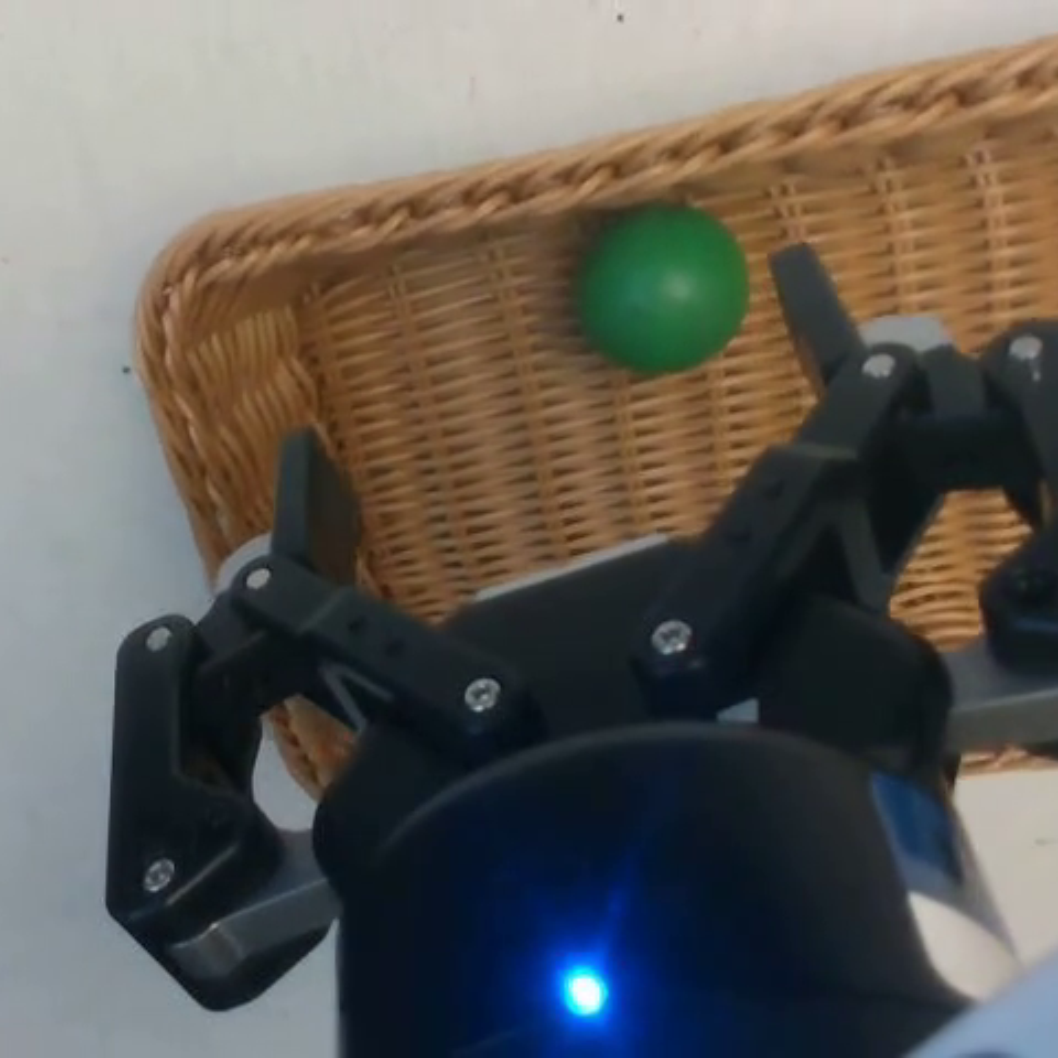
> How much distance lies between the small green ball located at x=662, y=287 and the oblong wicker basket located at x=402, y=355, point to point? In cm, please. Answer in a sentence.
As the crow flies, the small green ball to the oblong wicker basket is 7.8 cm.
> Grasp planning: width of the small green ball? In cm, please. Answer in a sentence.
The physical width of the small green ball comes out to 4.6 cm.
